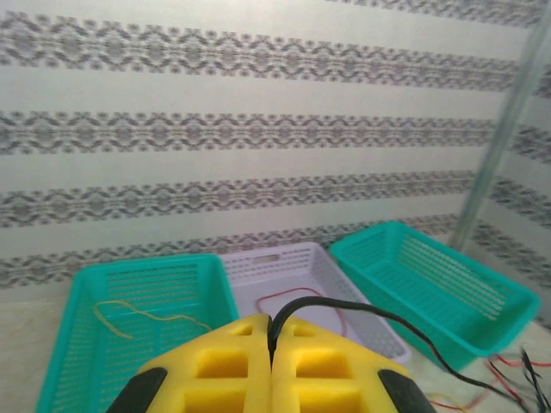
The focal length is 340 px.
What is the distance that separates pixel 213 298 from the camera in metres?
0.644

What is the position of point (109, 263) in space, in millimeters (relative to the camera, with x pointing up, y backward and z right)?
(-101, -627, -298)

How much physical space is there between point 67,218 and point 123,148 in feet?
0.556

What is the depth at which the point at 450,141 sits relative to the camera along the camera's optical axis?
0.825 meters

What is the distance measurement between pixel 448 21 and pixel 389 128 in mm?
232

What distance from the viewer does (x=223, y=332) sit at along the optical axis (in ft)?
0.263

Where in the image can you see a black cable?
(344, 303)

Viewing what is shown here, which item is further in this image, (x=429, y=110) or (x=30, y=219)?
(x=429, y=110)

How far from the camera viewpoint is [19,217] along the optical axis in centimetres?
58.7

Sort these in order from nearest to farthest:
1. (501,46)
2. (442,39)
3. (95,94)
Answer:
(95,94), (442,39), (501,46)

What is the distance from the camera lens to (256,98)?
627 mm

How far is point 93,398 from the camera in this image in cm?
50.1

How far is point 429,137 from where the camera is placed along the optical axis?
79.9cm

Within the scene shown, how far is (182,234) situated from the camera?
710mm

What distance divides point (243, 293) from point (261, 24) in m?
0.524

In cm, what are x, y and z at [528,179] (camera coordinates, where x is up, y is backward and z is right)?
(7.2, -80.5, 62.1)

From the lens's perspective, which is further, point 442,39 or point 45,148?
point 442,39

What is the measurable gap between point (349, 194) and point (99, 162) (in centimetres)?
53.3
